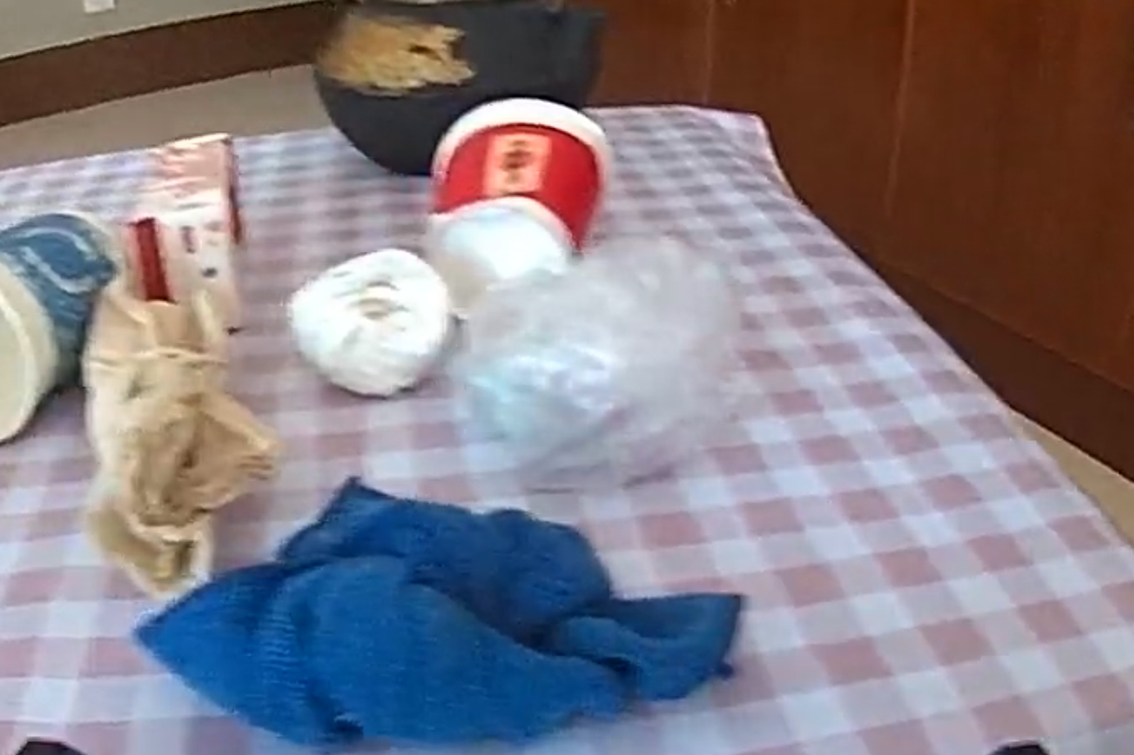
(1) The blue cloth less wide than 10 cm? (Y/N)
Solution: Y
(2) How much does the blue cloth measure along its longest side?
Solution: 10 cm
